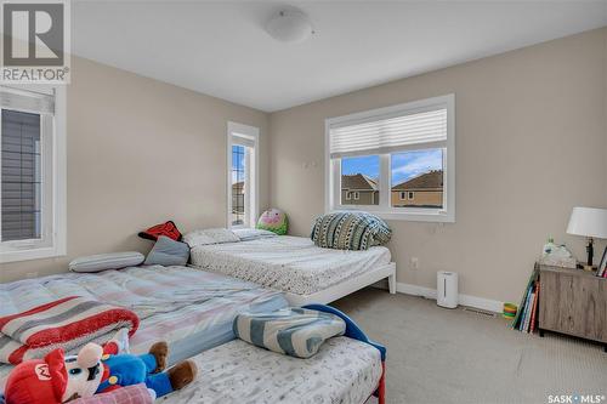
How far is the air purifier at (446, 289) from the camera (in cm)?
314.8
